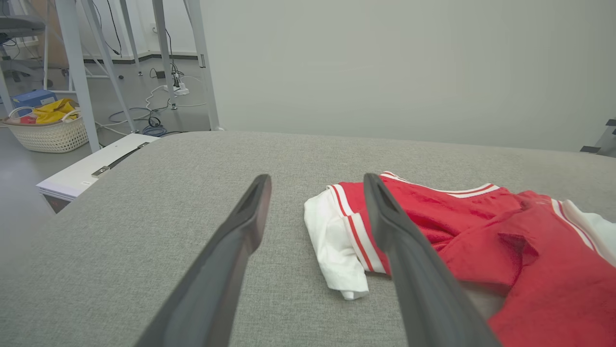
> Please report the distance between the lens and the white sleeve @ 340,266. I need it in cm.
~19.9 centimetres
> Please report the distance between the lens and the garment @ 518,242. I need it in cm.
~20.1 centimetres
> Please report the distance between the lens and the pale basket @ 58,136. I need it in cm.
~97.0 centimetres
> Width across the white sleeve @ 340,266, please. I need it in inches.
~1.3 inches
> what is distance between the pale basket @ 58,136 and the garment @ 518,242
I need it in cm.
~149.6 centimetres
